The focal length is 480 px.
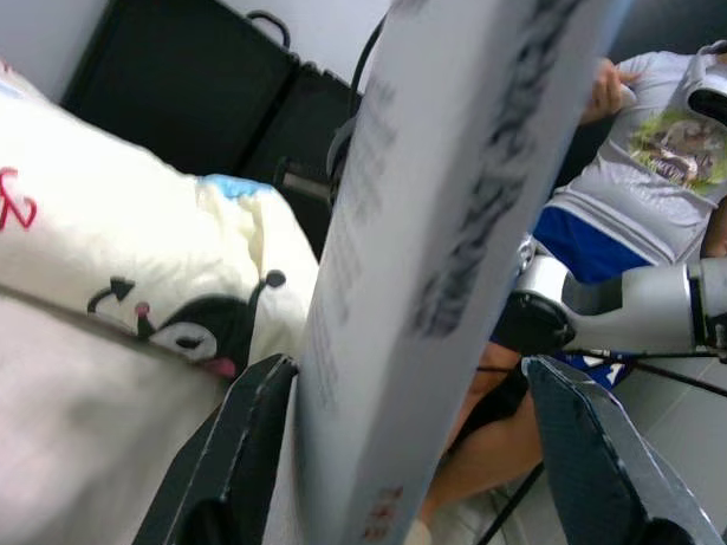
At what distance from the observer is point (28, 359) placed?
0.321 m

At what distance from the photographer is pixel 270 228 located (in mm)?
498

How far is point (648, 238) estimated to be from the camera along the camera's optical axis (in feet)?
3.083

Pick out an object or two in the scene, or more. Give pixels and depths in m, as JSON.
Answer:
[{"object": "seated person", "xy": [650, 163], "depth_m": 0.966}]

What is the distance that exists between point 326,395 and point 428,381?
0.090ft

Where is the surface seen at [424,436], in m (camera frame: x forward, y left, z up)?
(0.063, -0.008, -0.021)

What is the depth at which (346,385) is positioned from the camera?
2.92 inches

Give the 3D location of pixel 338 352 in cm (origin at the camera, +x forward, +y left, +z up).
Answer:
(8.5, 0.4, -1.4)

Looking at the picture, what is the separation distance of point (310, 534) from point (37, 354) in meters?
0.327

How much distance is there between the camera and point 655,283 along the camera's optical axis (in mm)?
341

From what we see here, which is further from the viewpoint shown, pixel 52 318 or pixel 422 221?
pixel 52 318

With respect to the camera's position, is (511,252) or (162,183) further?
(162,183)

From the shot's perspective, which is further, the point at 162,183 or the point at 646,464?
the point at 162,183

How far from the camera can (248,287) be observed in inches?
17.88

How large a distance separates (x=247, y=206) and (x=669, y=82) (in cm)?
93.9

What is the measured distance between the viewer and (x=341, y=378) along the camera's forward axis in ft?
0.258

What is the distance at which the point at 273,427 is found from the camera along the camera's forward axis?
88 millimetres
